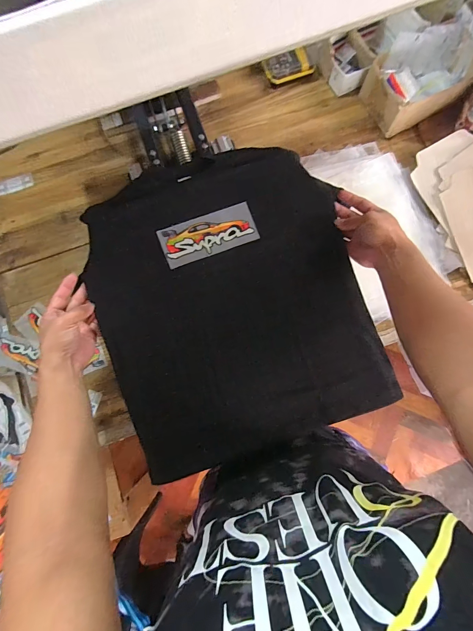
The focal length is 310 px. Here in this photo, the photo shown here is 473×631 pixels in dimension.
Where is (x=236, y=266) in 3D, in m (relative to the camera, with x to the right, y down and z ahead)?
(0.000, -0.083, 0.518)

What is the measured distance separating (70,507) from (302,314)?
15.53 inches

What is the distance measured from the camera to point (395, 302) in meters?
0.417

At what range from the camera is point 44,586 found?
0.248 meters

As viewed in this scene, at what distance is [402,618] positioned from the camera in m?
0.165

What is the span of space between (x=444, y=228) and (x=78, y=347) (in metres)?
0.735

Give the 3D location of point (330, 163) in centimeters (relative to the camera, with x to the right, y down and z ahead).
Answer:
(21.1, -34.3, 69.8)

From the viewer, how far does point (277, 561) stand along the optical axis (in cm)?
24.8

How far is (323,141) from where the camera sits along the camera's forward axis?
0.707 metres

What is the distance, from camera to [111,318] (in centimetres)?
49.7

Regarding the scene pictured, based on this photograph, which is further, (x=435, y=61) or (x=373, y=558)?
(x=435, y=61)

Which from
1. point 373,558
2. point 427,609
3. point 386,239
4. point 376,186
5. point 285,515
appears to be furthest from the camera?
point 376,186

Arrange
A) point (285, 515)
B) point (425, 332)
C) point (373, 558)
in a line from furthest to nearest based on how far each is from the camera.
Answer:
1. point (425, 332)
2. point (285, 515)
3. point (373, 558)

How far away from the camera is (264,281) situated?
20.48 inches

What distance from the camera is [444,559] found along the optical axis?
18.8 cm

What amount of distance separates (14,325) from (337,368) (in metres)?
0.648

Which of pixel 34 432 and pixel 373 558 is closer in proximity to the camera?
pixel 373 558

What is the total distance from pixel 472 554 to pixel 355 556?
70mm

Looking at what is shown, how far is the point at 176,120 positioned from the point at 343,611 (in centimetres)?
76.6

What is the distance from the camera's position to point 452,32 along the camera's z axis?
63.4cm

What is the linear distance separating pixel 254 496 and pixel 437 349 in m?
0.267

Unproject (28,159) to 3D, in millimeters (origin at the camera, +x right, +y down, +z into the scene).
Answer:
(-496, -372, 738)

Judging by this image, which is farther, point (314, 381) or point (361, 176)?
point (361, 176)
